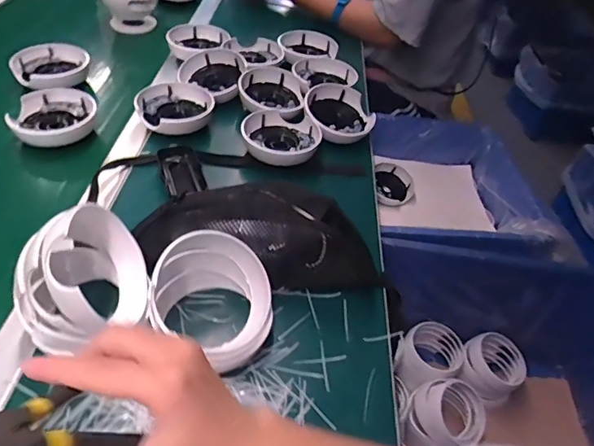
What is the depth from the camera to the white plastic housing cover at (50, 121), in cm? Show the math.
Edges: (4, 122), (97, 108)
Actual size across the view ≈ 13.9 cm
Size in pixels = √((97 - 4)² + (122 - 108)²) = 94 px
Focal length ≈ 470 px
Depth = focal length × actual size / size in pixels = 470 × 13.9 / 94 = 69.5 cm
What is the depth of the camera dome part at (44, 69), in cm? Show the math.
Edges: (9, 67), (90, 60)
Actual size across the view ≈ 13.7 cm
Size in pixels = √((90 - 9)² + (67 - 60)²) = 81 px
Depth = focal length × actual size / size in pixels = 470 × 13.7 / 81 = 79.5 cm
